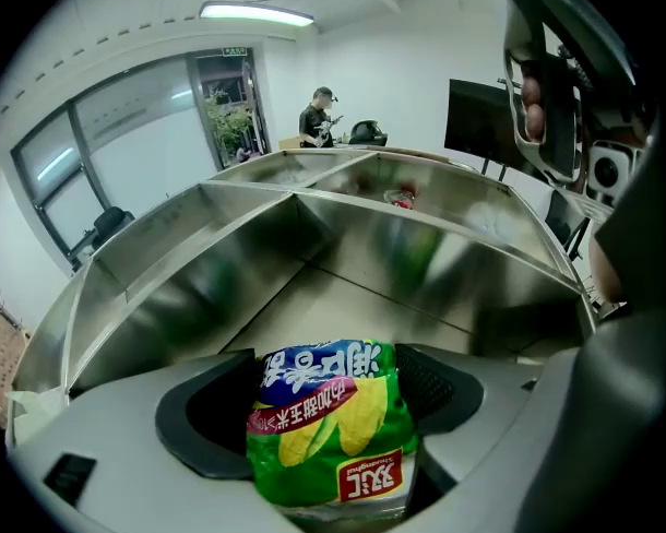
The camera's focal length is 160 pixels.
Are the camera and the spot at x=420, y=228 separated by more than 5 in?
No.
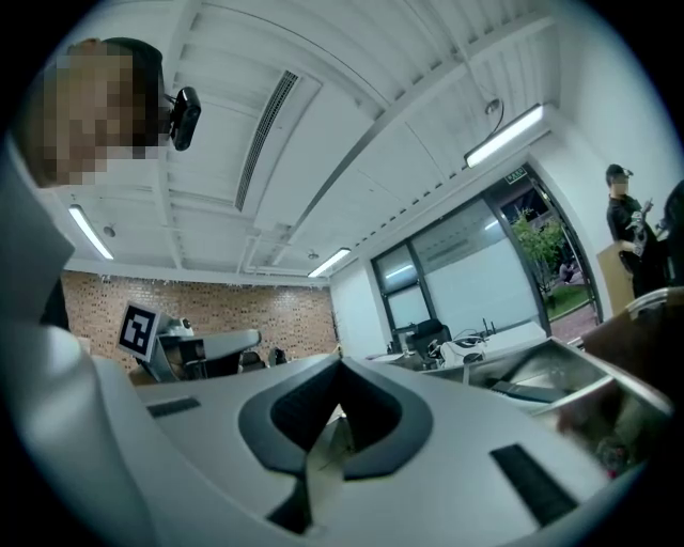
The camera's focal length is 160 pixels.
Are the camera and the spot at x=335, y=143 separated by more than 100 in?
No.
